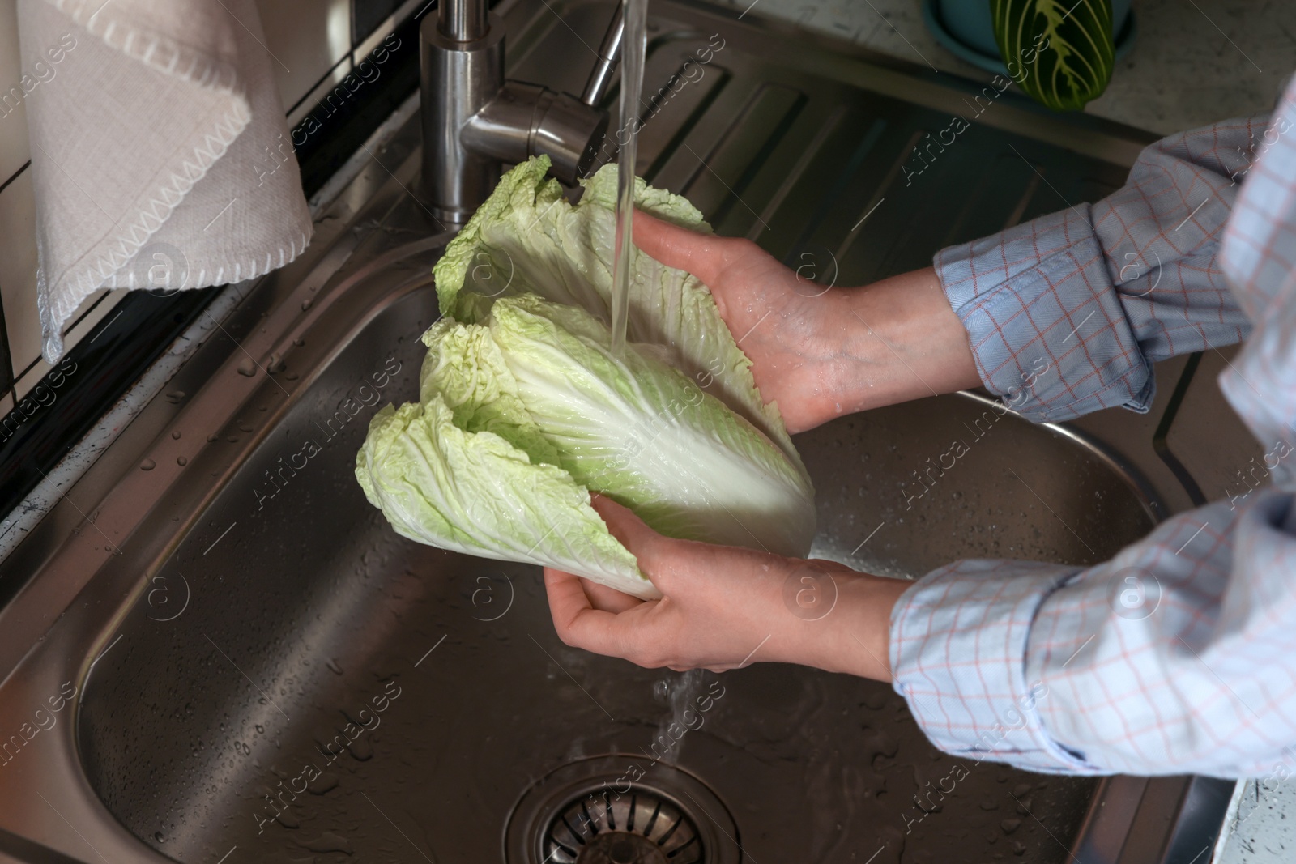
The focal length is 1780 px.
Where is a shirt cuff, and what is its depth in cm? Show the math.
Location: (1047, 317)
Edges: (988, 237), (1138, 410)
Span in pixels = sqrt((1138 - 988)^2 + (410 - 237)^2) = 229 px
Physical span: about 11.5 cm
Depth = focal length * physical span / span in pixels = 1780 * 11.5 / 229 = 89.4 cm
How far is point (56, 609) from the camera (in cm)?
81.0
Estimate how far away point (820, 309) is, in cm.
93.5
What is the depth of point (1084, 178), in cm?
108.1
